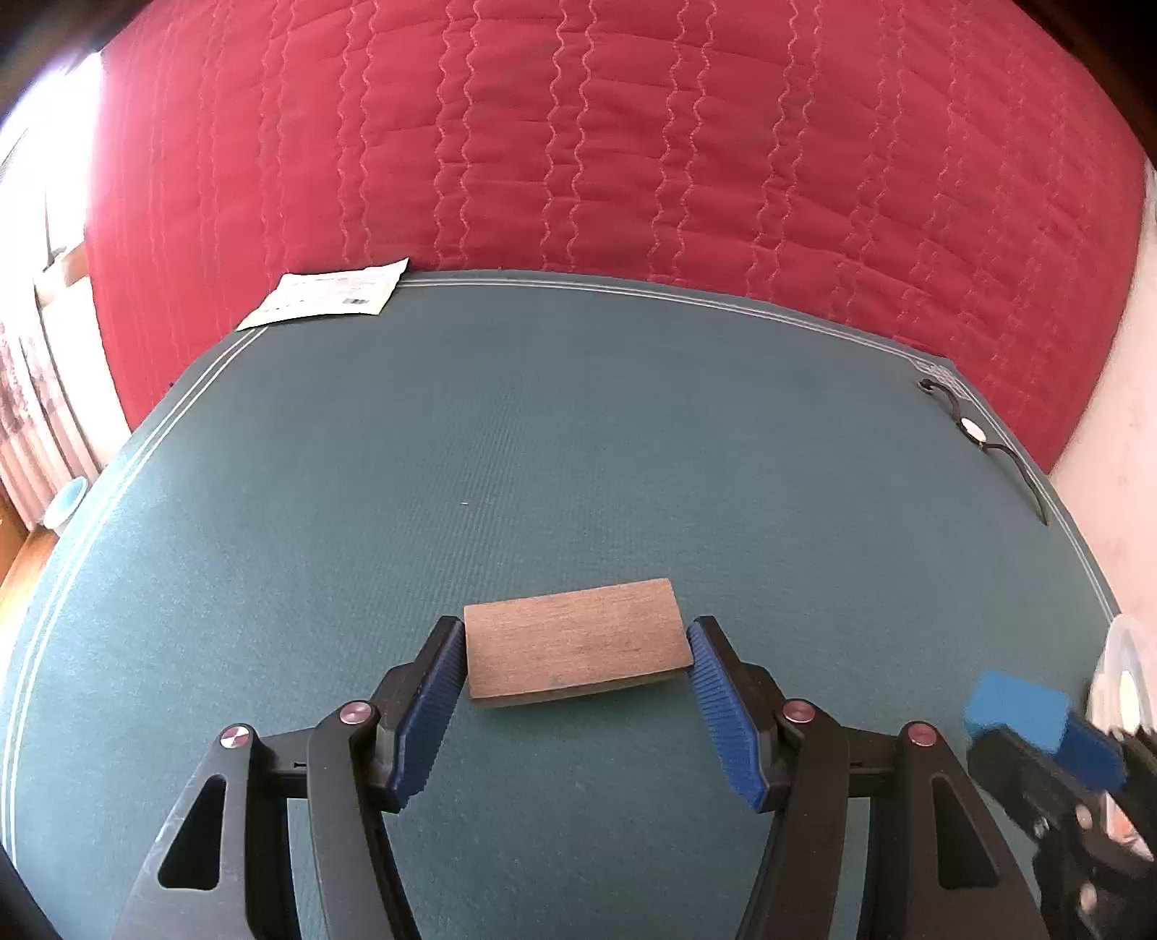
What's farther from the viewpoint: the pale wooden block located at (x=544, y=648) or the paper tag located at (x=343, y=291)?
The paper tag, I'd say.
